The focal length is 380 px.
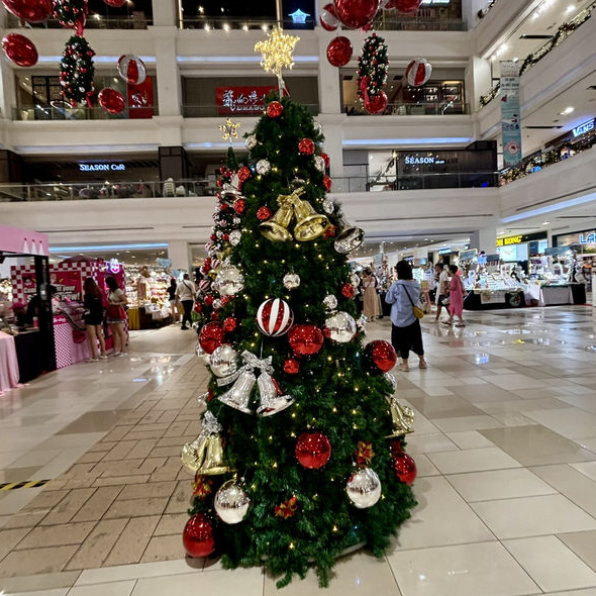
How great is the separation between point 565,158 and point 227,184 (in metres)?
15.3

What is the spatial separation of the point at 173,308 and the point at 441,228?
12.0 metres

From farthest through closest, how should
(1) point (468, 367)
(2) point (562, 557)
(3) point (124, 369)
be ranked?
(3) point (124, 369), (1) point (468, 367), (2) point (562, 557)

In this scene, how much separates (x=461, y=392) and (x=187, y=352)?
5376mm

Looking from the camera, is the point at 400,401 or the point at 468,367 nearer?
the point at 400,401

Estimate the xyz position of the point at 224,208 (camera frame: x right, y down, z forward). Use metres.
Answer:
(-0.66, -0.81, 3.42)

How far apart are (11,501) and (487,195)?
18340 mm

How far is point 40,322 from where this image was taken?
615 cm

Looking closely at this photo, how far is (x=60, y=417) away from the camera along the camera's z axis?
392 centimetres

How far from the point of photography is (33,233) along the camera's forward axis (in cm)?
591

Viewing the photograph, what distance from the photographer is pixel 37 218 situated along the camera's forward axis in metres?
15.3

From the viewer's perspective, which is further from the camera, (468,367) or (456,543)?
(468,367)

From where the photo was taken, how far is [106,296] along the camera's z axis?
27.8 feet

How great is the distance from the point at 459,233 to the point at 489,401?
1612 cm

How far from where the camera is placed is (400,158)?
18.2 metres

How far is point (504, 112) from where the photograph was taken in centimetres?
1388

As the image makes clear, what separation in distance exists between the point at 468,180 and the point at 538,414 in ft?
51.6

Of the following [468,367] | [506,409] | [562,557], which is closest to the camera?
[562,557]

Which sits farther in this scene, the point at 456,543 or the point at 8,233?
the point at 8,233

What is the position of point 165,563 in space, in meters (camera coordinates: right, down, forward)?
(-0.61, 1.21, 1.75)

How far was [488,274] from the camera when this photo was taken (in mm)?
13538

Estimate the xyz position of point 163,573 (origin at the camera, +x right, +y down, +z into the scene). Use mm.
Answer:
(-592, 1208, 1682)

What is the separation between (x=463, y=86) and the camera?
19047 millimetres
